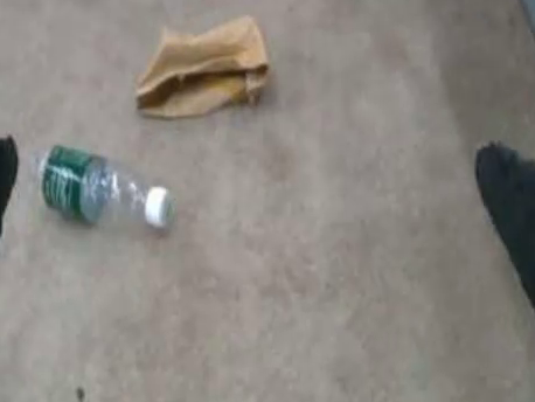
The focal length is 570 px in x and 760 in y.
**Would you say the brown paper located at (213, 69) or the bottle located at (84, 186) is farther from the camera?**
the brown paper

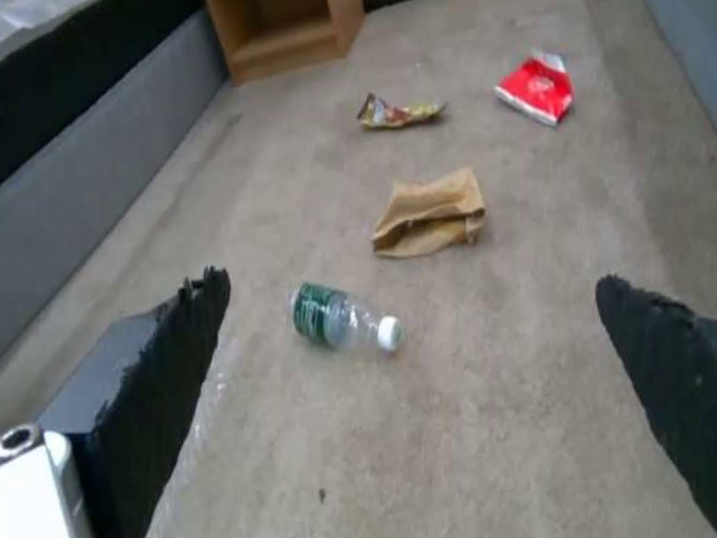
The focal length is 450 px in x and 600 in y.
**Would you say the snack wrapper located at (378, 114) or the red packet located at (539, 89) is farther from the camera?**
the snack wrapper

